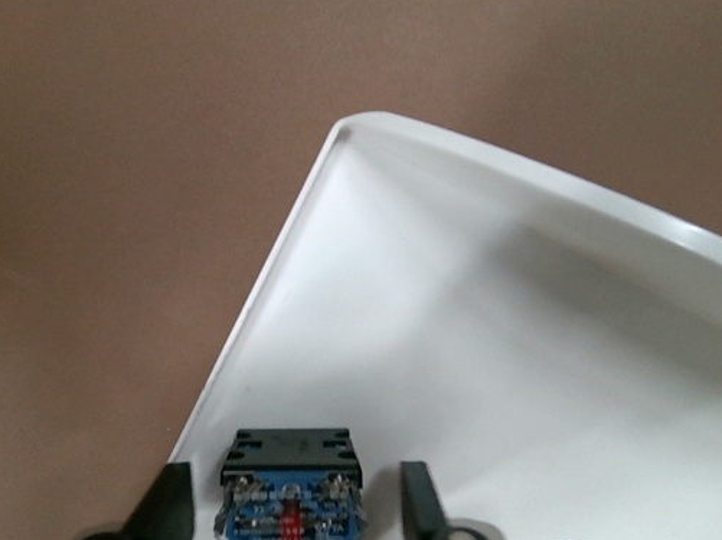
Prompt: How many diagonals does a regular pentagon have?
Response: A regular pentagon has five diagonals.

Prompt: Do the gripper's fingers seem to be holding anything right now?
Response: No, there are visible gaps beside both fingers

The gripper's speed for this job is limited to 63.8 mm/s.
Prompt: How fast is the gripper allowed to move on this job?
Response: The gripper may move at up to 63.8 mm/s.

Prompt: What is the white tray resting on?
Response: A plain brown surface

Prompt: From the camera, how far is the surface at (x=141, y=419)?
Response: Approx. 0.298 metres

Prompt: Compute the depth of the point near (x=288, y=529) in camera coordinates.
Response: Approx. 0.124 metres

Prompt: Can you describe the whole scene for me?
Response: A white tray with a raised rim and a rounded corner lies on a plain brown surface. At the bottom of the view, a blue part crowded with small electronic-looking components and topped by a black piece sits between two dark gripper fingers. The rest of the tray in view looks empty apart from soft shadows.

